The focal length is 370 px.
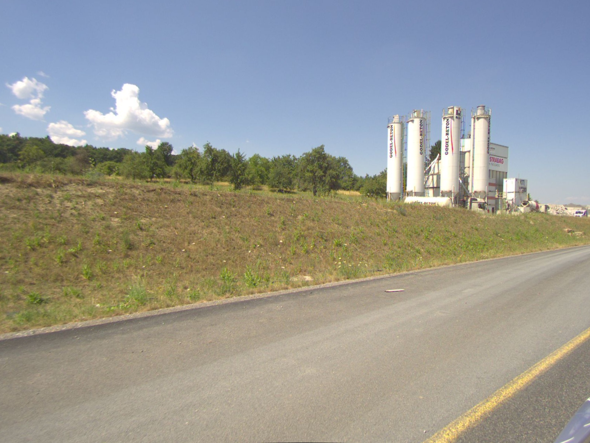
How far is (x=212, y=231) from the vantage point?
12169 millimetres

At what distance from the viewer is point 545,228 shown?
31.4 m

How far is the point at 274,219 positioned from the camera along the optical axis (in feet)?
47.2

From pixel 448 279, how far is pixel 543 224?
30.2 metres

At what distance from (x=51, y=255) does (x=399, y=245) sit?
1306cm

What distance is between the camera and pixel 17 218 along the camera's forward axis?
9442 mm

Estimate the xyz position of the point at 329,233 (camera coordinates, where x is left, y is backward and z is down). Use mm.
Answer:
(-1428, -14843, 486)

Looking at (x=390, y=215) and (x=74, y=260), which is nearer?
(x=74, y=260)

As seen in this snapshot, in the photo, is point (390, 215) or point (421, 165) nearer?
point (390, 215)

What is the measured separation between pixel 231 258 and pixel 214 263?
2.02 feet

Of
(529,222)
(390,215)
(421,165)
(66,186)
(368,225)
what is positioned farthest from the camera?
(421,165)

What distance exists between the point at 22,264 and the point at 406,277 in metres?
9.09

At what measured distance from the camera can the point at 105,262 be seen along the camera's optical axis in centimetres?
920

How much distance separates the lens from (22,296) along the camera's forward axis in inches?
294

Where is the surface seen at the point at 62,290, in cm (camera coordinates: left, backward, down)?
(497, -798, 142)

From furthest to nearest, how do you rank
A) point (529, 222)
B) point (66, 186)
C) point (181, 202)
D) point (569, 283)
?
point (529, 222) > point (181, 202) > point (66, 186) > point (569, 283)

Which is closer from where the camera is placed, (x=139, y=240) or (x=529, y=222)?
(x=139, y=240)

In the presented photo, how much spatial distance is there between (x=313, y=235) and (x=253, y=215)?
2.45 metres

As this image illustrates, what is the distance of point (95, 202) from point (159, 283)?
3930 mm

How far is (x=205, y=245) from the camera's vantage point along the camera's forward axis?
11303mm

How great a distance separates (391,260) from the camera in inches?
566

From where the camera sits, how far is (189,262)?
10.3 metres

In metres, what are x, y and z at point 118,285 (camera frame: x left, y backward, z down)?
(4.07, -8.57, 1.41)
